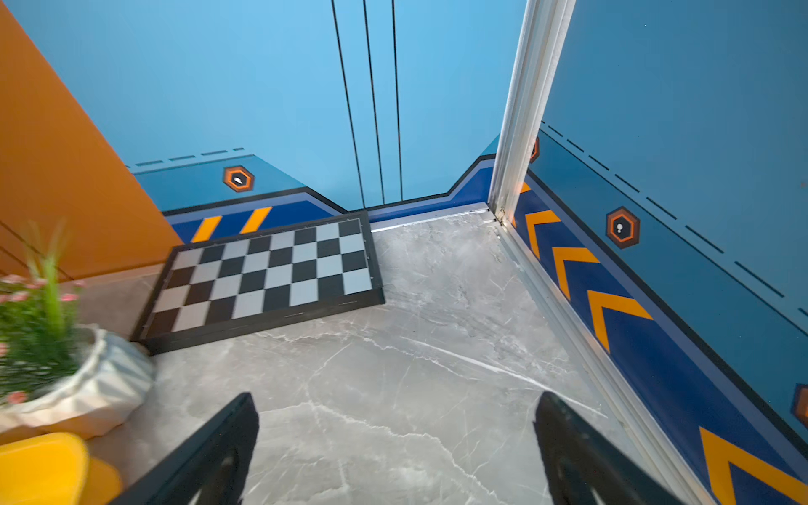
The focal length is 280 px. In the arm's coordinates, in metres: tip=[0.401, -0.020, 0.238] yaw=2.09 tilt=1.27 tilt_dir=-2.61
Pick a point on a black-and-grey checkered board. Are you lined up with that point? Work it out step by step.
Black-and-grey checkered board: at (267, 279)
Spot straight below the gripper: below the picture
Gap right in the picture ≈ -0.191 m
Gap up in the picture ≈ 0.224 m
Picture right, in the arm's axes = (cos(yaw), sin(yaw)) = (cos(2.09), sin(2.09)) = (-0.496, 0.868)
Picture up, in the arm's axes = (-sin(yaw), cos(yaw)) = (-0.868, -0.496)
Move = gap right × picture right + gap up × picture up = -0.191 × (-0.496, 0.868) + 0.224 × (-0.868, -0.496) = (-0.100, -0.277) m
New position = tip + move = (0.401, -0.020) + (-0.100, -0.277) = (0.301, -0.297) m
Length of the move = √((-0.100)² + (-0.277)²) = 0.294 m
Lined up (within 0.02 m)? 0.294 ≥ 0.02, so no
